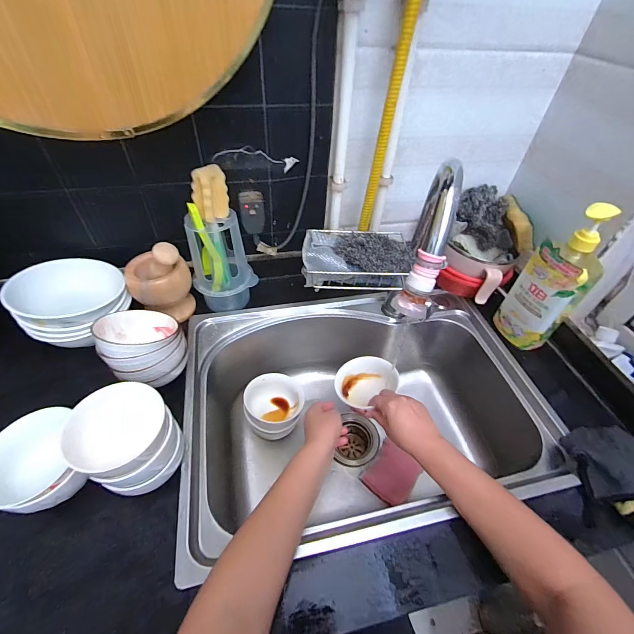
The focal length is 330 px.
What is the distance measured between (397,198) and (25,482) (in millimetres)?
732

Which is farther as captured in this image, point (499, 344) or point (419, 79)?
point (499, 344)

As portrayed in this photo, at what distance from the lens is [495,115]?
1.962 ft

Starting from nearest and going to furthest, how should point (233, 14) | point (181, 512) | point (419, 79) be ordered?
1. point (233, 14)
2. point (181, 512)
3. point (419, 79)

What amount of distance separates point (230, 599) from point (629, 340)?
77.6 cm

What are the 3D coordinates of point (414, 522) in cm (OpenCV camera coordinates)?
(13.4, 28.2, 44.8)

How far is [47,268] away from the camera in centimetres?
58.7

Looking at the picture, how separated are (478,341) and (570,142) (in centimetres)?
38.9

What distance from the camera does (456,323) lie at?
666 millimetres

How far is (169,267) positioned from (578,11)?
0.770 m

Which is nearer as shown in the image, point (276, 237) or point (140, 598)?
point (140, 598)

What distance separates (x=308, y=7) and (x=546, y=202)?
21.11 inches

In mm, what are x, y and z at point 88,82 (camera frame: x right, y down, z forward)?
(-238, -243, 339)

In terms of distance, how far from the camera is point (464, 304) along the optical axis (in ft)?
2.280

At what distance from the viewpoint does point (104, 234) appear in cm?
59.4

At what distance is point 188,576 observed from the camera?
368 mm

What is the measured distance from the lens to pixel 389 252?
0.538 m

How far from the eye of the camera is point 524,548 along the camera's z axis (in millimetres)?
344

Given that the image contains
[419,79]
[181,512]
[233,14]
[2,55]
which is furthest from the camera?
[419,79]

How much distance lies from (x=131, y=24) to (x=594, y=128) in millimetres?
685

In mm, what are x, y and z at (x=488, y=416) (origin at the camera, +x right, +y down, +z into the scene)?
(334, 193, 637)

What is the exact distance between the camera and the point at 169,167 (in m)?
0.541

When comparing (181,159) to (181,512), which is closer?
(181,512)
